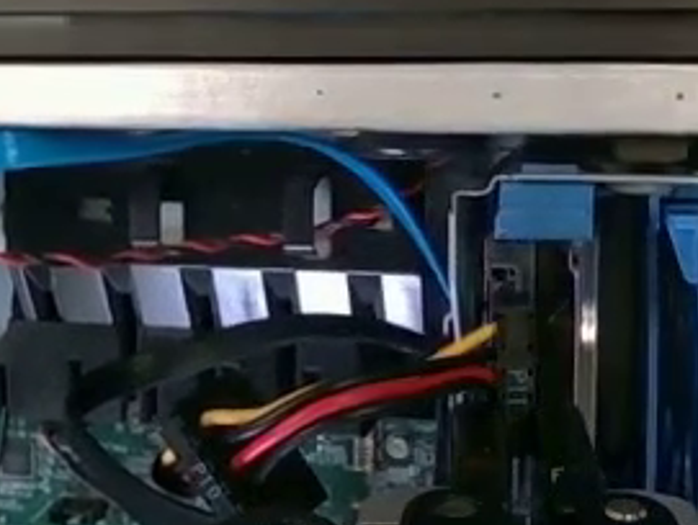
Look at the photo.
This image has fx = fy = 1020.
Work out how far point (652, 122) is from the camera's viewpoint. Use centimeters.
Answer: ~15 centimeters.
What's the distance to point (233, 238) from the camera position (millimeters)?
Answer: ~235 millimeters.
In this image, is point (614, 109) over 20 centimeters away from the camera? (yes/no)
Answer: No.
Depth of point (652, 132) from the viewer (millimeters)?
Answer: ~152 millimeters.
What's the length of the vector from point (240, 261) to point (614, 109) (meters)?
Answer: ~0.11 meters.
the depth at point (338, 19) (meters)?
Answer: ~0.16 meters.
